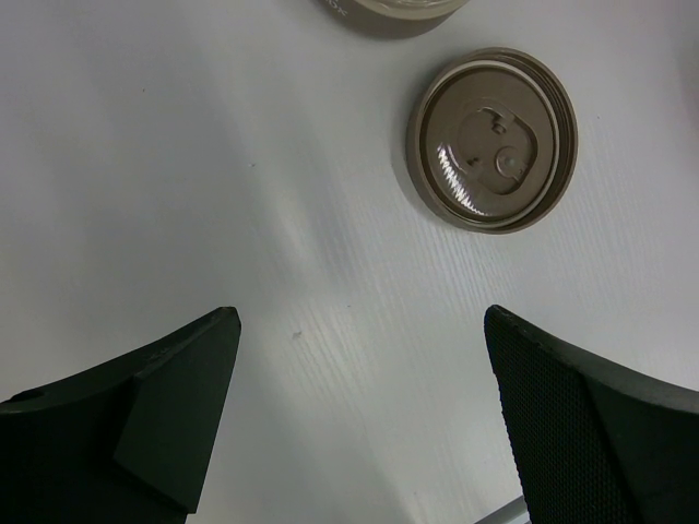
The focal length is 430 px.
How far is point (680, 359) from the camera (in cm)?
34.8
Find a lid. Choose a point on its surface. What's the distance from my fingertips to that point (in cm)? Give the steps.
Where the fingertips would meet: at (357, 317), depth ≈ 14.9 cm
Lid: at (494, 131), depth ≈ 28.0 cm
Forward = object depth - fingertip depth = 28.0 - 14.9 = 13.1 cm
Right of the fingertips ≈ 9.1 cm
Down from the fingertips ≈ -10.6 cm
Total distance = √(forward² + right² + down²) = √(13.1² + 9.1² + (-10.6)²) = 19.2 cm
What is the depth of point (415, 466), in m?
0.297
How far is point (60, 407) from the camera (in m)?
0.064
